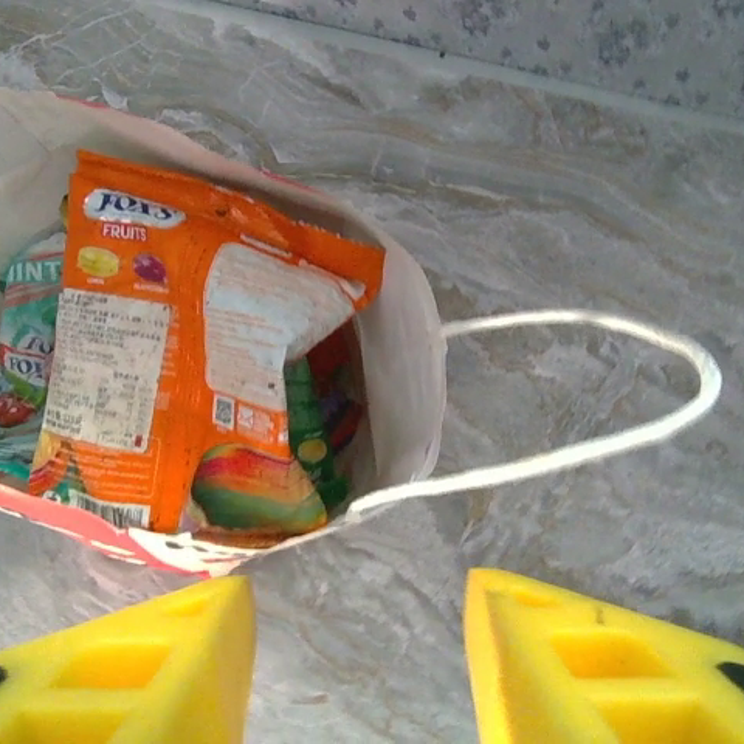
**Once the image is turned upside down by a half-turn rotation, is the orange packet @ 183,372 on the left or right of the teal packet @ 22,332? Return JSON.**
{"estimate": "left"}

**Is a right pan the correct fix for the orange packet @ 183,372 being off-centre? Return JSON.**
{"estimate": "no"}

